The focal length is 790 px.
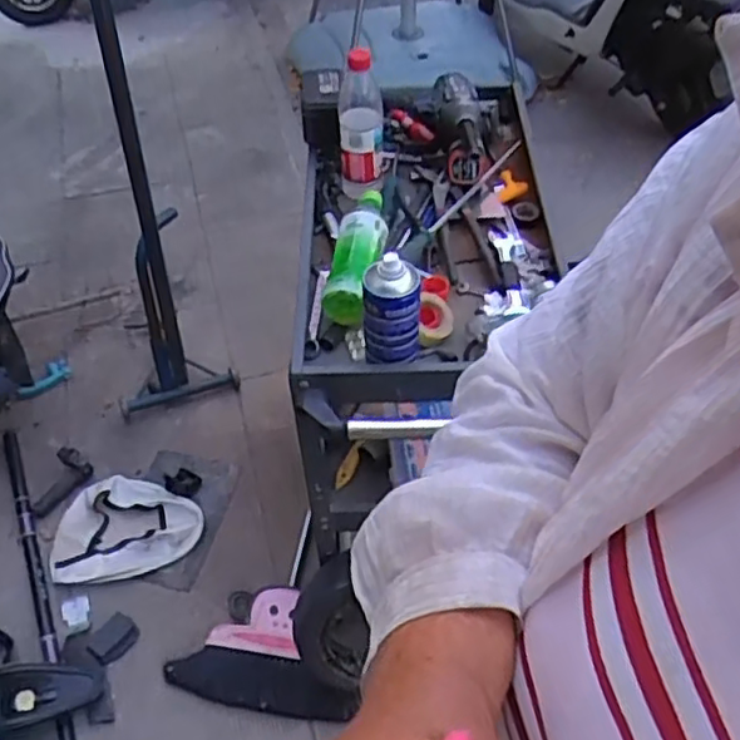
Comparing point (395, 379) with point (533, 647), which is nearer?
point (533, 647)

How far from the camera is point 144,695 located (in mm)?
1405

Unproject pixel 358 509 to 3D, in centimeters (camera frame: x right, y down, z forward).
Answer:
(-1.7, 20.3, 114.5)

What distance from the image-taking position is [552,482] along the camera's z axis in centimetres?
34.4

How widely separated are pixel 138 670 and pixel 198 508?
339 mm

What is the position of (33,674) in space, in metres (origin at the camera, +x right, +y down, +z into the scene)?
(-0.584, 0.527, 1.356)

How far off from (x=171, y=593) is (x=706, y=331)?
144.1 centimetres

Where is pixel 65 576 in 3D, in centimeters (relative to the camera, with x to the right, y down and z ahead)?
(-59.9, 40.6, 154.0)

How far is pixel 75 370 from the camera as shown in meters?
1.919

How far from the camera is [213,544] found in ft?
5.128

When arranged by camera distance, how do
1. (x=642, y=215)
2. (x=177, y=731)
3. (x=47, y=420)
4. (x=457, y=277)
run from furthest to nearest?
(x=47, y=420) > (x=177, y=731) > (x=457, y=277) > (x=642, y=215)

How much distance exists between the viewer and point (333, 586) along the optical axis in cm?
120.5

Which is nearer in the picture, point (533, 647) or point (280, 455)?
point (533, 647)

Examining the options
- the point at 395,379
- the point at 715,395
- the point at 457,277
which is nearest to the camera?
the point at 715,395

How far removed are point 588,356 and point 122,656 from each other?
134.3 centimetres

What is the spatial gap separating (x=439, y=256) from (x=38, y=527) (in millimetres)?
1039

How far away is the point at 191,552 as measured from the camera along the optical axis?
158.6 centimetres

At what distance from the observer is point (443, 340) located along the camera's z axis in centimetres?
101.8

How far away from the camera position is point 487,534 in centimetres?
32.4

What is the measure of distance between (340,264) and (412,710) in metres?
0.803

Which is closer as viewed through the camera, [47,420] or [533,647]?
[533,647]

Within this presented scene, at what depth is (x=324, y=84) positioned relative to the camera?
125.3cm

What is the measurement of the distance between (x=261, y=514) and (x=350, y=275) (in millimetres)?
716
